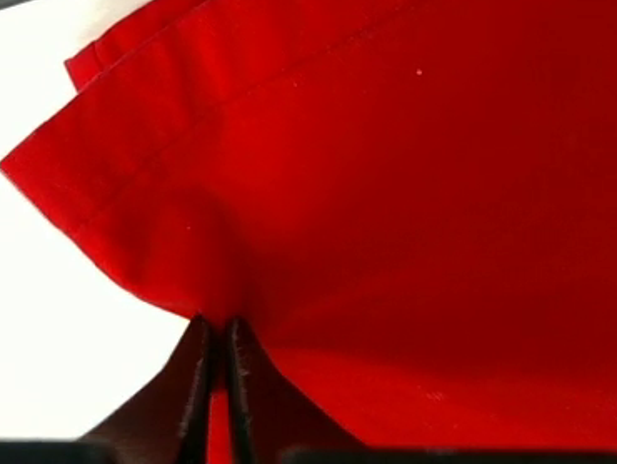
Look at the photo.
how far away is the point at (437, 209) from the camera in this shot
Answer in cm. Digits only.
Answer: 14.4
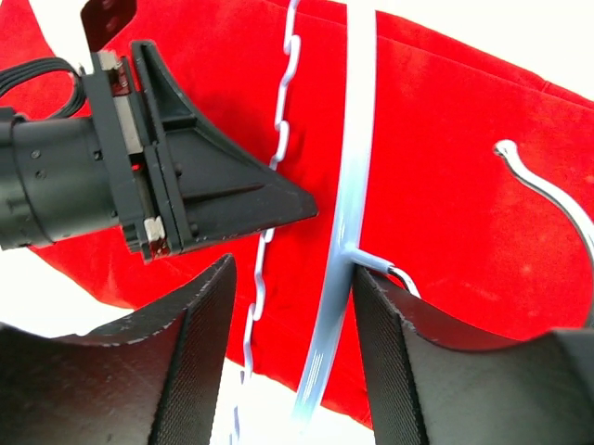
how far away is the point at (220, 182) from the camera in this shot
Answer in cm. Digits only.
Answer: 18.4
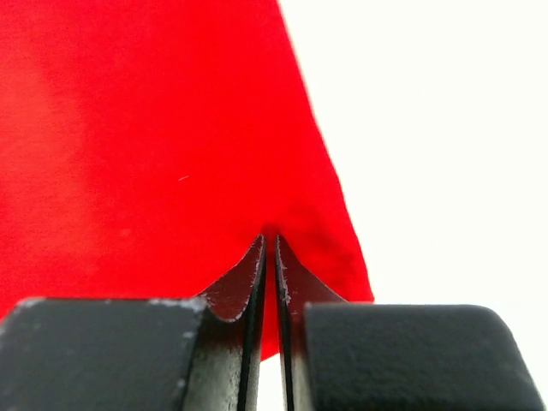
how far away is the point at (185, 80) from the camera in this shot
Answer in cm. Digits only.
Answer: 13.9
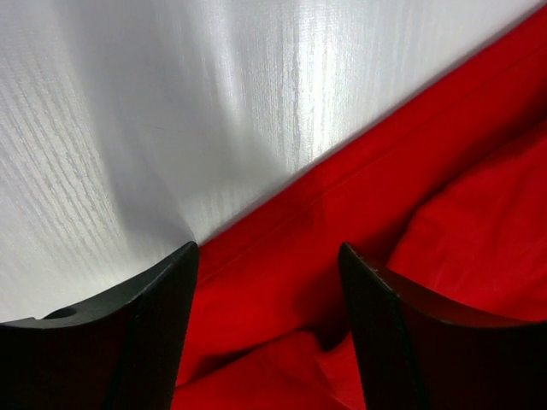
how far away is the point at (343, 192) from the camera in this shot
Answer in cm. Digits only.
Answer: 15.3
